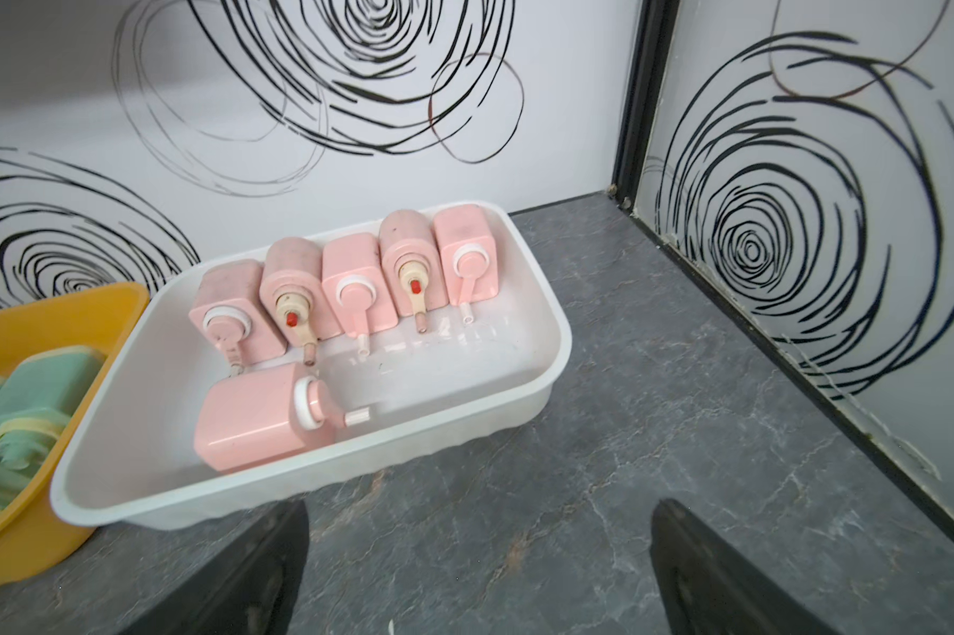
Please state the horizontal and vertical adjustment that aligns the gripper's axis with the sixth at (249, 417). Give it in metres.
left: 0.149, then down: 0.071
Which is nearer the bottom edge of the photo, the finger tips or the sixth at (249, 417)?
the finger tips
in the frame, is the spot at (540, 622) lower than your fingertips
yes
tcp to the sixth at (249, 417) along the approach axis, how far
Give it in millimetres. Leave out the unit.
115
